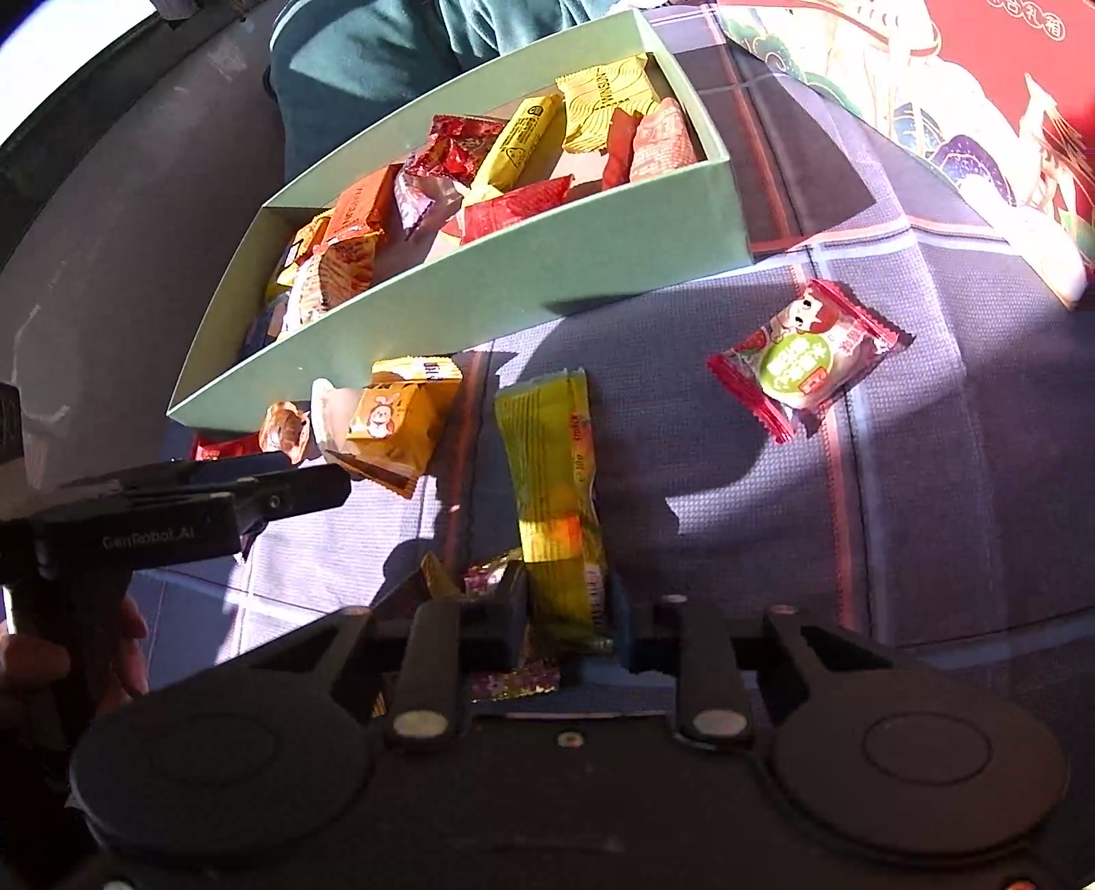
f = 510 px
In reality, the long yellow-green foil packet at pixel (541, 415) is 0.9 in wide.
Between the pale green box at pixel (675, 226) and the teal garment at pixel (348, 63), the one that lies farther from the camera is the teal garment.
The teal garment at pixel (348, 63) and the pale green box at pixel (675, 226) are 23.9 in apart.
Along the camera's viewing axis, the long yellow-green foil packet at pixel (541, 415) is 6.6 in out.
